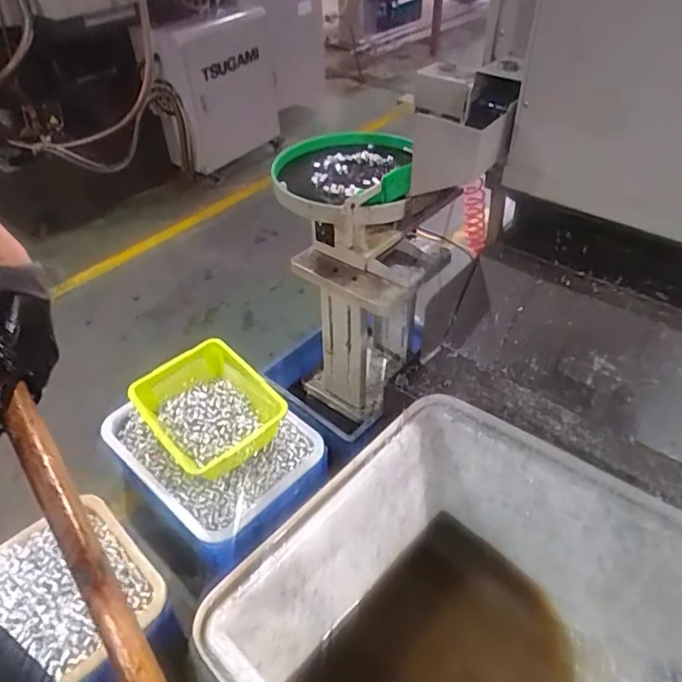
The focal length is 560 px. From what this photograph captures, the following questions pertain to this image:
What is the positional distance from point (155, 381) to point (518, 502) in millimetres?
881

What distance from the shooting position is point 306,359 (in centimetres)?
163.8

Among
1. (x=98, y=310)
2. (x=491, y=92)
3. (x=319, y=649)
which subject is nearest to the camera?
(x=491, y=92)

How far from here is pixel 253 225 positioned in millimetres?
2305

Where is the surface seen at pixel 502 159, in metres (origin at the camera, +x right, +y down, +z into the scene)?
(0.316, -0.356, 1.097)

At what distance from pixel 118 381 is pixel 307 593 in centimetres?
103.2

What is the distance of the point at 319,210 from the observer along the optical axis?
1.130m

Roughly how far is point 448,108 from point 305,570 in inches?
39.17

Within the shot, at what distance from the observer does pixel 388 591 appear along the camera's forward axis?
1.256 metres

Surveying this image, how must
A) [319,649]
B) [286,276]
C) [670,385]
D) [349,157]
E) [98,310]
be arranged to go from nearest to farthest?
1. [670,385]
2. [319,649]
3. [349,157]
4. [98,310]
5. [286,276]

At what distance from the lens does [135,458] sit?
1306 millimetres

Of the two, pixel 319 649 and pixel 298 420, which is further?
pixel 298 420

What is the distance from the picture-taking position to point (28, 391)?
0.538 m

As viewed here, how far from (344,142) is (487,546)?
1.011m

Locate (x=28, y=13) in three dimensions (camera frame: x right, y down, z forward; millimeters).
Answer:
(-1059, -1111, 1903)

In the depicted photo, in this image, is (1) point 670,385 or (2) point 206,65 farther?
(2) point 206,65

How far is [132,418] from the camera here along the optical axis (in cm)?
137.8

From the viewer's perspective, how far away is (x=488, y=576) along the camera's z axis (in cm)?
126.2

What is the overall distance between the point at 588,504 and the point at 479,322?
15.70 inches

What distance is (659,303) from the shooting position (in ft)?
3.223

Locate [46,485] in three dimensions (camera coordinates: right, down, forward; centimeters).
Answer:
(-27.1, 13.3, 51.6)

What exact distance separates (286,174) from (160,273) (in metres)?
0.931
